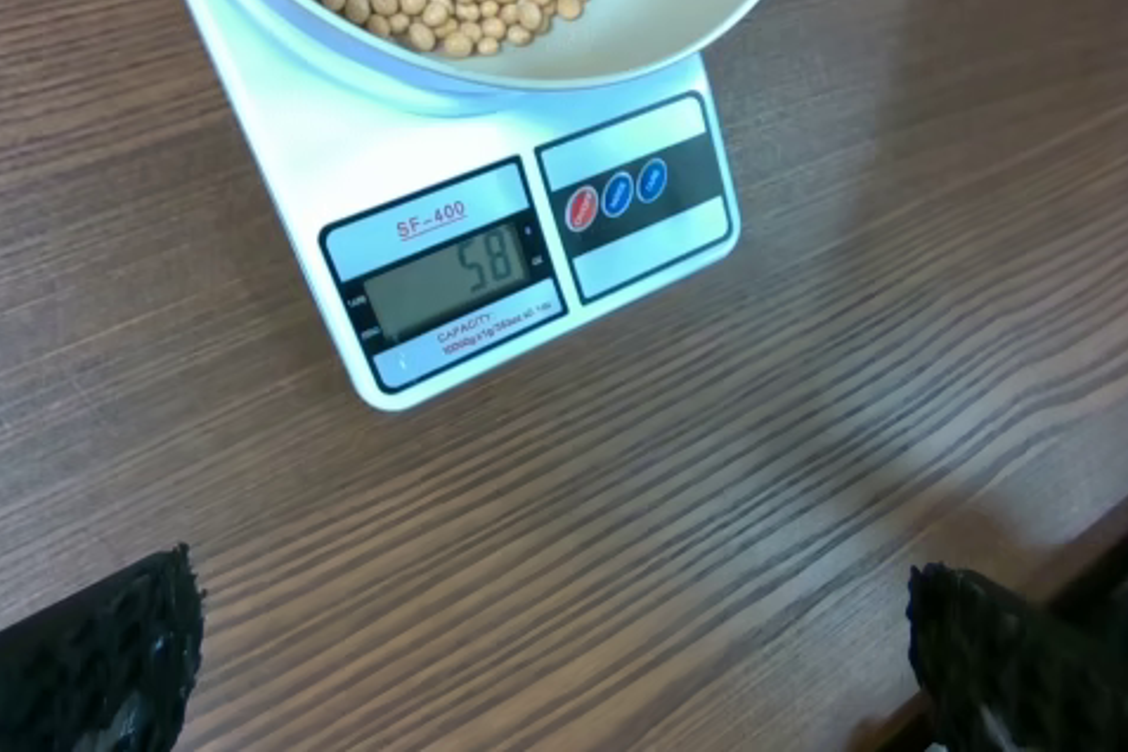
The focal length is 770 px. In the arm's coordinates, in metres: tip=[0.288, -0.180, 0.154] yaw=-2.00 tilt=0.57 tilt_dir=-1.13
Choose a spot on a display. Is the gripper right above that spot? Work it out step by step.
Display: pixel (426, 289)
Going straight down, the gripper lands at: (371, 416)
Offset right in the image ≈ 0.014 m
Offset up in the image ≈ 0.042 m
Image right, in the arm's axes = (cos(yaw), sin(yaw)) = (cos(-2.00), sin(-2.00)) = (-0.416, -0.909)
Image up, in the arm's axes = (-sin(yaw), cos(yaw)) = (0.909, -0.416)
Move = offset right × image right + offset up × image up = 0.014 × (-0.416, -0.909) + 0.042 × (0.909, -0.416) = (0.032, -0.030) m
Target = tip + move = (0.288, -0.180) + (0.032, -0.030) = (0.320, -0.210) m
Distance to move = √(0.032² + (-0.030)²) = 0.044 m
Lined up (within 0.02 m)? 0.044 ≥ 0.02, so no
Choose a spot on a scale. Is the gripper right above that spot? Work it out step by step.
Scale: pixel (495, 211)
Going straight down, the gripper lands at: (371, 416)
Offset right in the image ≈ 0.035 m
Offset up in the image ≈ 0.066 m
Image right, in the arm's axes = (cos(yaw), sin(yaw)) = (cos(-2.00), sin(-2.00)) = (-0.416, -0.909)
Image up, in the arm's axes = (-sin(yaw), cos(yaw)) = (0.909, -0.416)
Move = offset right × image right + offset up × image up = 0.035 × (-0.416, -0.909) + 0.066 × (0.909, -0.416) = (0.045, -0.059) m
Target = tip + move = (0.288, -0.180) + (0.045, -0.059) = (0.333, -0.239) m
Distance to move = √(0.045² + (-0.059)²) = 0.074 m
Lined up (within 0.02 m)? 0.074 ≥ 0.02, so no
